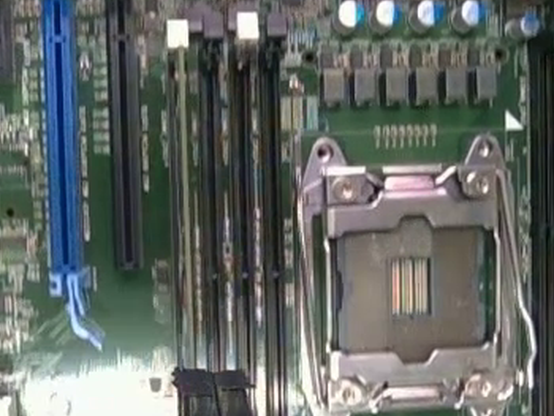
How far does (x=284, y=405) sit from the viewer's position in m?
0.22

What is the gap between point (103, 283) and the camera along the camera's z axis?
20.6 centimetres

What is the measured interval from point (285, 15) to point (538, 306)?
0.13m

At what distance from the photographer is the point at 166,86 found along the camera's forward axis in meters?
0.21

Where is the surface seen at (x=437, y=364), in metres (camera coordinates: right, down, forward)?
(0.054, 0.054, 0.224)

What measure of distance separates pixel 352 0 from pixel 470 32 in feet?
0.14

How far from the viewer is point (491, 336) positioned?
0.749 feet

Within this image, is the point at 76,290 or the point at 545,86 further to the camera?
the point at 545,86

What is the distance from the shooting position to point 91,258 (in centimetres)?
20.5

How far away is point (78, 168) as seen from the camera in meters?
0.20

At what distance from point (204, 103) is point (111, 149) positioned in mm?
35

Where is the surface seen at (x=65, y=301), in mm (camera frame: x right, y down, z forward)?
(-70, 31, 201)

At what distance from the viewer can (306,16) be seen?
0.21 m

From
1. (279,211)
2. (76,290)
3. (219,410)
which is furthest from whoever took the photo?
(279,211)

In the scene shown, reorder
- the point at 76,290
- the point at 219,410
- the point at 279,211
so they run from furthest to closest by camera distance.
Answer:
the point at 279,211 → the point at 76,290 → the point at 219,410

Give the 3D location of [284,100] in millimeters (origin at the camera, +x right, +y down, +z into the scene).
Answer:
(2, -37, 215)

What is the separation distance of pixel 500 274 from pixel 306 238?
0.229 feet

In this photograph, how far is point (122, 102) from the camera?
0.663ft

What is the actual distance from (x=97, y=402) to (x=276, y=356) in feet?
0.21

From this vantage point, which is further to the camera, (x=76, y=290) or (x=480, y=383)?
(x=480, y=383)

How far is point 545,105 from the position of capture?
0.746ft

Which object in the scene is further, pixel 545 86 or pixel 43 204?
pixel 545 86

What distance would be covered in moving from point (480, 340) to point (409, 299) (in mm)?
30
